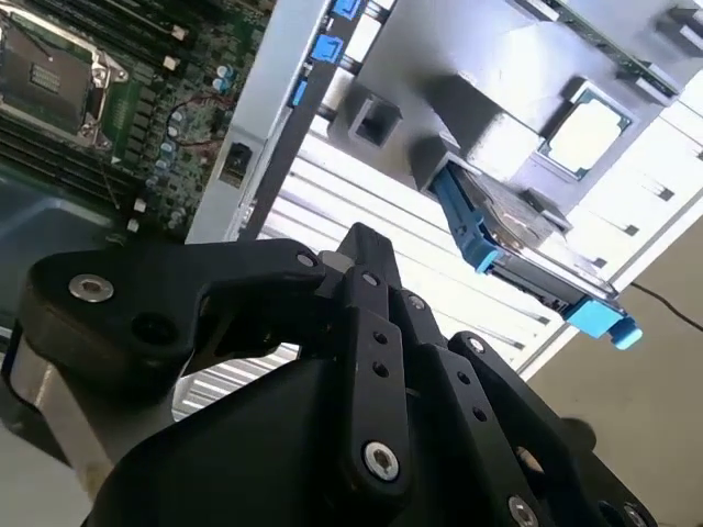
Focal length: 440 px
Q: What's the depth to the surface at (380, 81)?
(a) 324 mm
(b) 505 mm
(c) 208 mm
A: (a) 324 mm
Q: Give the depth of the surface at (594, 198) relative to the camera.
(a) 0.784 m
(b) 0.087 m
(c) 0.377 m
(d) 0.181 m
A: (c) 0.377 m
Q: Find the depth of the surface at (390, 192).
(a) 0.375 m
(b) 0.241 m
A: (a) 0.375 m
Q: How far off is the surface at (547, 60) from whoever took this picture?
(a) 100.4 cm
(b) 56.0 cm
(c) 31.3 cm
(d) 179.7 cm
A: (c) 31.3 cm
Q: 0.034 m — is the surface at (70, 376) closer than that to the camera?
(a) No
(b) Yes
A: (a) No
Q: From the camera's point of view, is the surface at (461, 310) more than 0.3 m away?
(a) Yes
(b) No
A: (a) Yes
